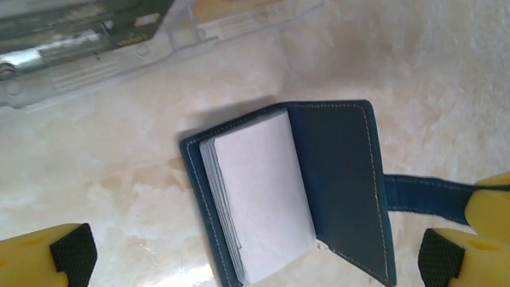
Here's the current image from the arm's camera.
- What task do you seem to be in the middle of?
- I seem to be opening or closing a small blue case by handling its flap or strap.
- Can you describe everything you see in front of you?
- An open navy case with light stitching lies on a cream, marbled surface, with a stack of white cards or paper inside it. Part of a clear plastic container with something dark in it shows at the upper left. Yellow gripper fingers with dark pads reach in at the lower corners, and another yellow piece is at the right edge by the case's strap.
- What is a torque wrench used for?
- A torque wrench is used to tighten a bolt or nut to a set amount of torque.
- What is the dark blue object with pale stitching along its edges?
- An open card holder or small notepad case
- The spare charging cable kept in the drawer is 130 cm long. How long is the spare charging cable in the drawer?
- The spare charging cable is 130 cm long.
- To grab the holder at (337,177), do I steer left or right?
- Right.
